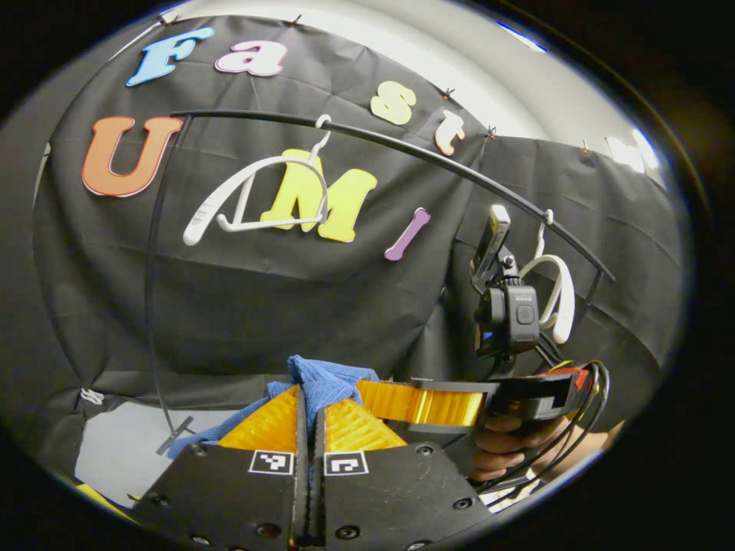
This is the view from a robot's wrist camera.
Of the spot at column 168, row 337 and the spot at column 157, row 131, which sits deeper in the scene?
Answer:
spot at column 168, row 337
Work out how far the spot at column 413, row 276 is from the camera's viewpoint. Give it in millimetres. Leave out the unit.
Answer:
1035
From where this photo was taken, how far away is the spot at column 279, row 457 (millimetres)? Leave out the unit.
Answer:
59
How far is the spot at column 342, row 348 from me, looking through this camera (millimetres)? Leave out the unit.
Answer:
1061
Tell me the distance from the viewpoint to the spot at column 362, row 220. Give it in millimetres. Leave out the unit.
Answer:
814
How far off is the spot at column 220, row 312 from whoever took this picture (millimetres)? Leave out the unit.
Answer:
680
